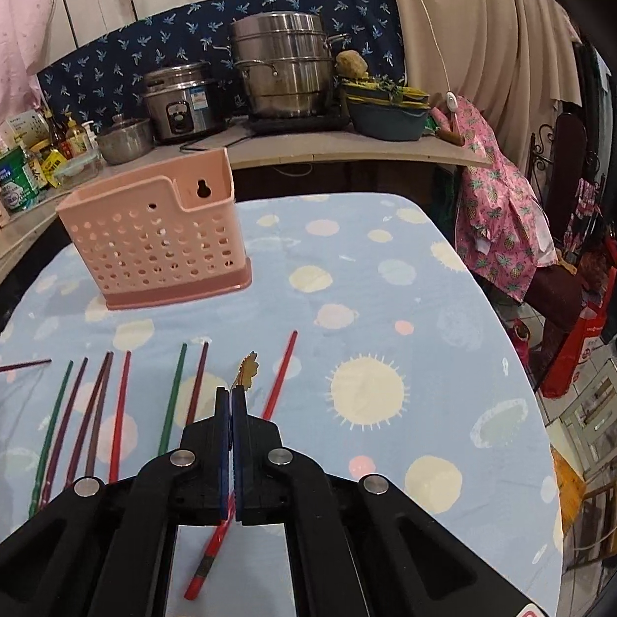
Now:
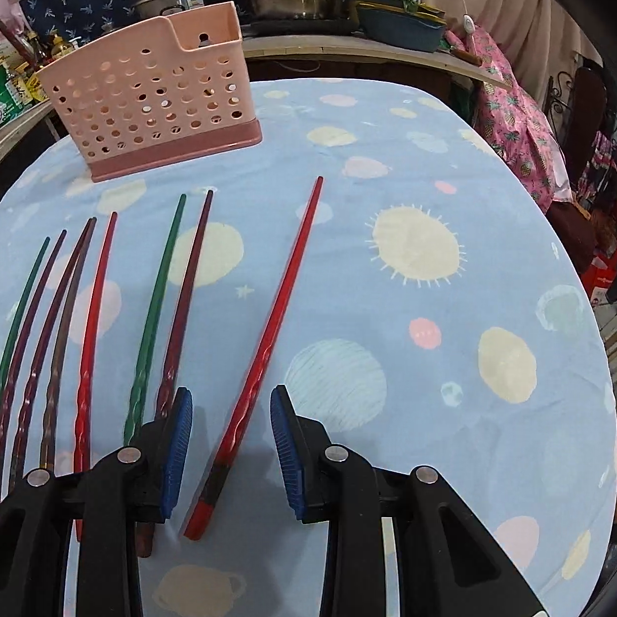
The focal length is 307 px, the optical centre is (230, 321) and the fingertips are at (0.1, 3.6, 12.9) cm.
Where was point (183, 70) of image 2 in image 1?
[183, 227]
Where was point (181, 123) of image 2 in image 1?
[182, 271]
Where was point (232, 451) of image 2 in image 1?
[217, 548]
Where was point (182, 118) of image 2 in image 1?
[183, 267]
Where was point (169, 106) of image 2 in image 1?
[172, 257]
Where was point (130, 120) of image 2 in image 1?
[139, 266]
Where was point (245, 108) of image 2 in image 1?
[236, 257]
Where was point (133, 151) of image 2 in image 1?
[141, 291]
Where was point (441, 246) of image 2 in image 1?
[388, 391]
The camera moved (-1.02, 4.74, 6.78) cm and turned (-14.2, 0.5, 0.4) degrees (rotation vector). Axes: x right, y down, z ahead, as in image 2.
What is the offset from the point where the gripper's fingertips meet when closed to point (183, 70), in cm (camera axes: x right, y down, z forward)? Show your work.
In image 1: (183, 227)
Lens distortion: too large to triangulate
Estimated depth ≈ 18.8 cm
Right of the camera ≈ -3.9 cm
Down from the camera ≈ -20.7 cm
From the fingertips = (right, down, depth) - fingertips = (-3.9, -20.7, 18.8) - (0.1, 3.6, 12.9) = (-4.0, -24.3, 5.9) cm
Between the fingers? no
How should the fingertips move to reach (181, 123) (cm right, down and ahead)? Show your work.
In image 1: (182, 271)
Lens distortion: too large to triangulate
Estimated depth ≈ 23.2 cm
Right of the camera ≈ -4.4 cm
Down from the camera ≈ -17.9 cm
From the fingertips = (right, down, depth) - fingertips = (-4.4, -17.9, 23.2) - (0.1, 3.6, 12.9) = (-4.5, -21.5, 10.3) cm
Between the fingers? no
